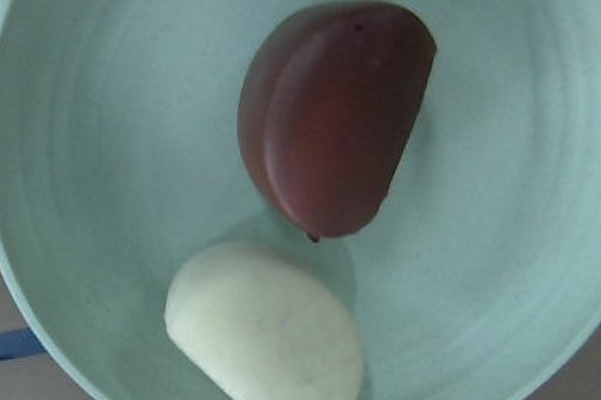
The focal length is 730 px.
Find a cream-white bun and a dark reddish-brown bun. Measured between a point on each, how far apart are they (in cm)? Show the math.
Cream-white bun: at (267, 339), depth ≈ 20.1 cm
Dark reddish-brown bun: at (330, 115), depth ≈ 18.2 cm
Offset in the image plane ≈ 6.0 cm
Depth offset = 20.1 − 18.2 = 1.9 cm
Straight-line distance = √(offset in the image plane² + depth offset²) = √(6.0² + 1.9²) = 6.3 cm
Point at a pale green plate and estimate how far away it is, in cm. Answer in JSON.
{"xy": [104, 126], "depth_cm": 21.3}
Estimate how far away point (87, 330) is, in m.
0.220
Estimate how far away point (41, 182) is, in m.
0.210
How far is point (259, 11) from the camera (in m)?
0.209
